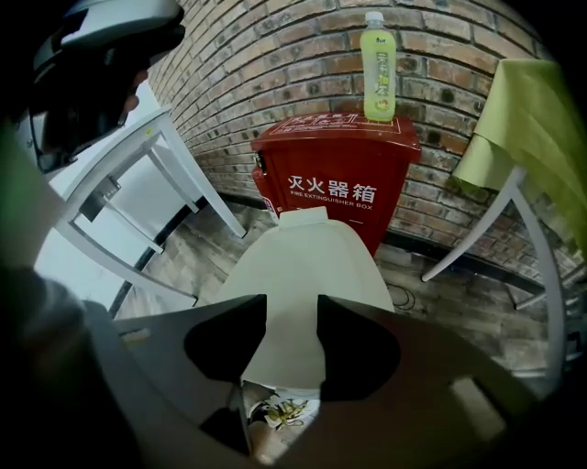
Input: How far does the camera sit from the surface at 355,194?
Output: approx. 28.2 cm
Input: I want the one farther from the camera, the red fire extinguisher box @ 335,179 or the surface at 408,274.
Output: the surface at 408,274
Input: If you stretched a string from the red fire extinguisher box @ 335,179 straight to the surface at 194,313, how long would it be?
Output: approx. 30.4 cm
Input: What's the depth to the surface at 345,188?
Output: approx. 28.3 cm
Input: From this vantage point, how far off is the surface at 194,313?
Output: approx. 5.0 cm
